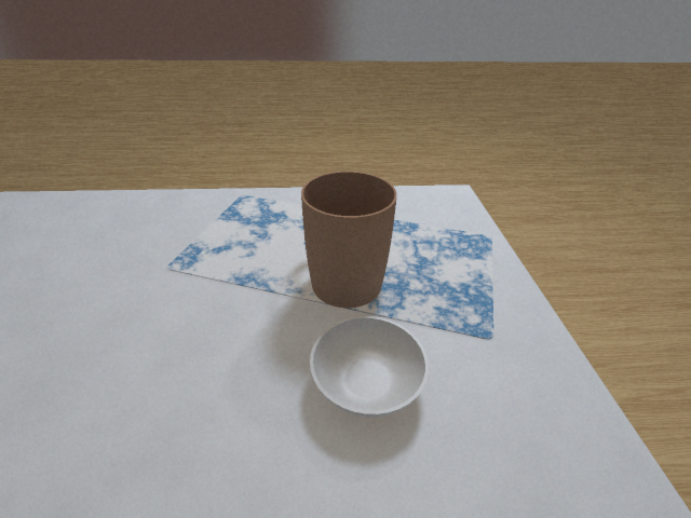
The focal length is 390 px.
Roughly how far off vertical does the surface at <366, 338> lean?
About 43°.
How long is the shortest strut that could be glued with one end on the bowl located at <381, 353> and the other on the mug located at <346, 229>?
About 4 centimeters.
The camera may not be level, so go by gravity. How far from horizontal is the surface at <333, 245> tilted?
About 89°.
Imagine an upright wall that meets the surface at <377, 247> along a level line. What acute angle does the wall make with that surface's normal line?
About 88°.
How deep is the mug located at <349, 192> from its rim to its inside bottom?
About 12 centimeters.
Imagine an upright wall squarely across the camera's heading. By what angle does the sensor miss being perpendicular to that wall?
About 52°.
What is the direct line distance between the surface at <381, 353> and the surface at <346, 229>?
About 13 centimeters.
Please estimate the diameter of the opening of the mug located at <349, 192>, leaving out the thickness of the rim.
About 9 centimeters.
